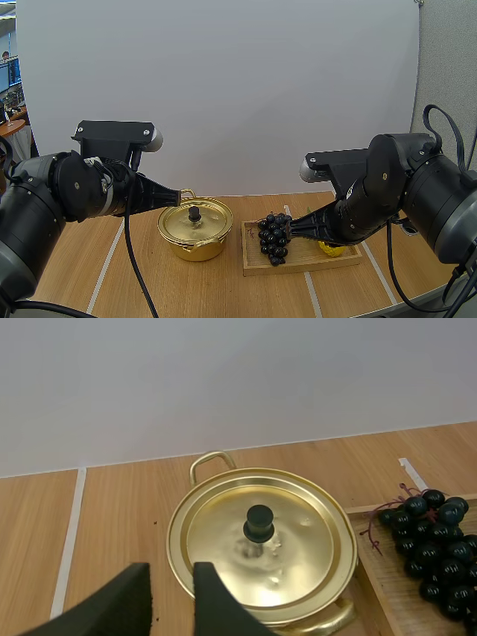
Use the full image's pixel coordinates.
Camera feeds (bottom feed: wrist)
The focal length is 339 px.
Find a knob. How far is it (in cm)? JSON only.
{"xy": [259, 523], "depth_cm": 28.9}
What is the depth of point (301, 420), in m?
0.473
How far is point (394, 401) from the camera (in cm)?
46.4
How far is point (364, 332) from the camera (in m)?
0.387
